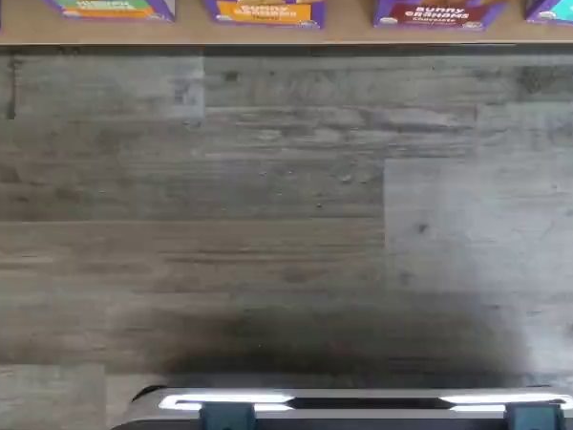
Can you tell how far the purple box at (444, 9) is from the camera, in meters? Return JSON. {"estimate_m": 0.649}
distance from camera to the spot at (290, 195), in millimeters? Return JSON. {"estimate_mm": 794}
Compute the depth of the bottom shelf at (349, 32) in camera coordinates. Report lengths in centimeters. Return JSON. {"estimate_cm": 72.9}
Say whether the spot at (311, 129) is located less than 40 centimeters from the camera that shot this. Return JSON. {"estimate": false}
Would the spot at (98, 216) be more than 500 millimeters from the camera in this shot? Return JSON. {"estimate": true}
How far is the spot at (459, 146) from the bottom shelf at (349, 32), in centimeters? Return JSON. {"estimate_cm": 21.6}
